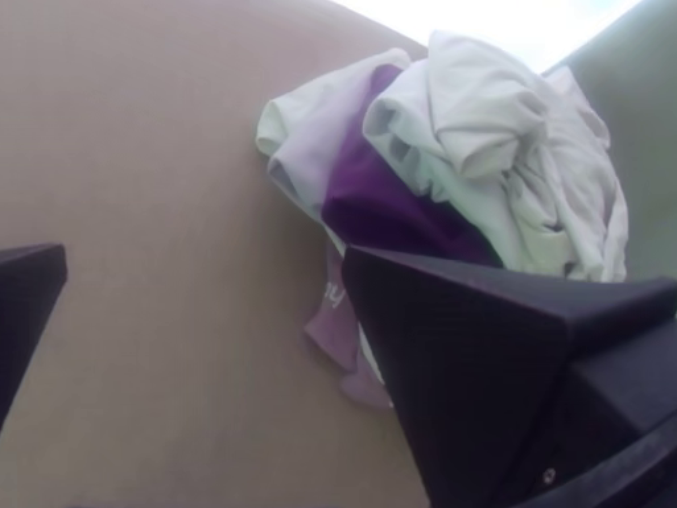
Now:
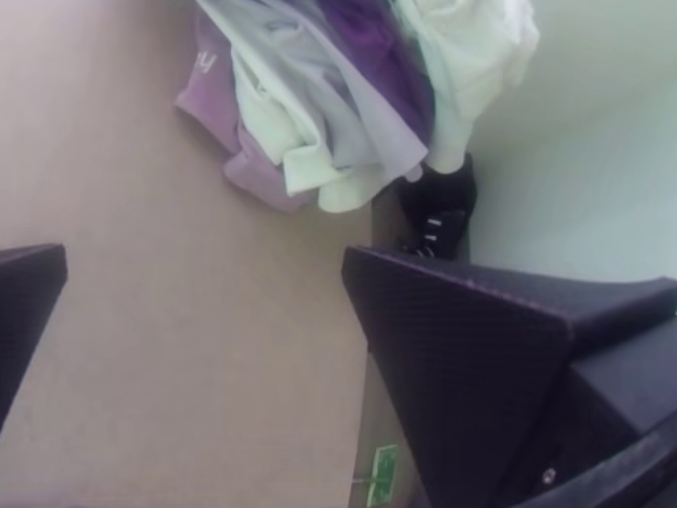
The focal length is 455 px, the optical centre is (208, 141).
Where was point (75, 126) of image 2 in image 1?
[217, 358]
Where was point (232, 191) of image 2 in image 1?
[346, 403]
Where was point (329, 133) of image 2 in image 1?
hidden
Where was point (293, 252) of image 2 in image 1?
[385, 441]
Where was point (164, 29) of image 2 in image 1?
[297, 254]
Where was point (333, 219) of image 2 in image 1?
hidden
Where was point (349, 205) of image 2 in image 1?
hidden
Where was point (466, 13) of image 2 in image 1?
hidden
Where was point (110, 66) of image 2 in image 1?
[248, 300]
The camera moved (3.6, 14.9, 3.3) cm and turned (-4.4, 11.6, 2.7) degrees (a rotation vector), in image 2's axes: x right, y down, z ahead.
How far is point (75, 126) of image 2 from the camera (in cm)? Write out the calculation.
Match in image 1: (217, 358)
Lens distortion: too large to triangulate
Depth ≈ 28.6 cm
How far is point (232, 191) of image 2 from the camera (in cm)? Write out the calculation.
Match in image 1: (346, 403)
Lens distortion: too large to triangulate
Depth ≈ 31.8 cm
